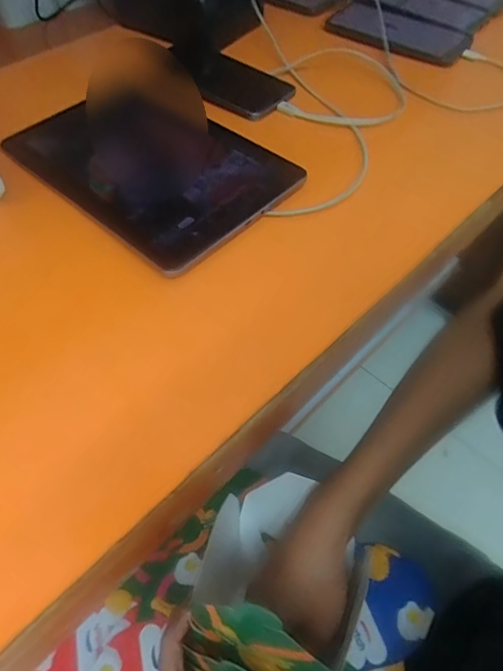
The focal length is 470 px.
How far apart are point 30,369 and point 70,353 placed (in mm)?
34

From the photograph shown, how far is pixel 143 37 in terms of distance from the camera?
0.589 m

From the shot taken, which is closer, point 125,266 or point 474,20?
point 125,266

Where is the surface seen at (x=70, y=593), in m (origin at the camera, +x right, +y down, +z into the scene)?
(-0.096, 0.138, 0.249)

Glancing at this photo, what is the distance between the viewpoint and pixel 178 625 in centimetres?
31.0

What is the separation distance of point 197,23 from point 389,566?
0.617 metres

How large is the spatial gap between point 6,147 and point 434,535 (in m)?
0.583

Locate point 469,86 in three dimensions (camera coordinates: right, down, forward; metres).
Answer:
(0.270, -0.310, 0.585)

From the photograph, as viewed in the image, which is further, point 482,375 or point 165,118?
point 165,118

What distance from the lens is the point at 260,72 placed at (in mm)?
519

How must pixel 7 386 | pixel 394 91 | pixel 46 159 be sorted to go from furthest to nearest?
pixel 394 91 → pixel 46 159 → pixel 7 386

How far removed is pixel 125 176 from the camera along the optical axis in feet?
1.335

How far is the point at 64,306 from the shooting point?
385mm

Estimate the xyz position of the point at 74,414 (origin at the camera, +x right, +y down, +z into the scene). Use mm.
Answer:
(-149, 66, 394)

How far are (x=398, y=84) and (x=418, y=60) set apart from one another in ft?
0.239

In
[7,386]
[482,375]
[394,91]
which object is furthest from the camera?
[394,91]

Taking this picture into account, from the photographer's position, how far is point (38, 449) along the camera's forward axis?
0.382 m

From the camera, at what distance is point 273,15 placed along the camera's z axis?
24.04 inches

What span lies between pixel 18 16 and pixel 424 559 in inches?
30.82

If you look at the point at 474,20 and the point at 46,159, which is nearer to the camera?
the point at 46,159

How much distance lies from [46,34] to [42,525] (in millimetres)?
621

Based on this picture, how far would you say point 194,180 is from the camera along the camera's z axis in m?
0.411

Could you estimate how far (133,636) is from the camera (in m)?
0.428
